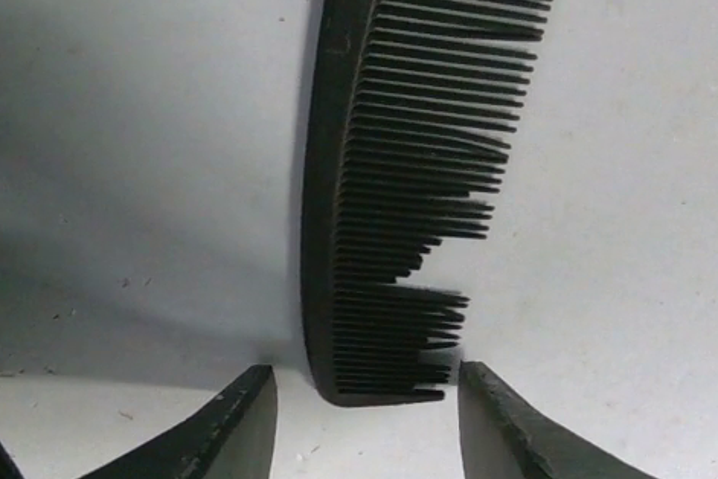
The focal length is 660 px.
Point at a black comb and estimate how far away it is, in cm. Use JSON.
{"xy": [433, 6], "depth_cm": 10.4}
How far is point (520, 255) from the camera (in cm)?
13.4
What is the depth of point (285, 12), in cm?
10.4
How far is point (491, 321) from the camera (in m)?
0.144
